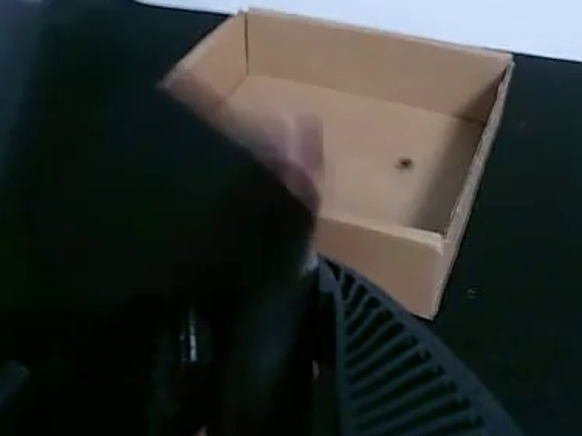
Depth to the surface at column 491, row 237, please. Use inches.
12.6 in.
Depth to the box located at column 364, row 147, please. Use inches.
14.4 in.
Depth to the surface at column 383, row 405, please. Use inches.
3.7 in.
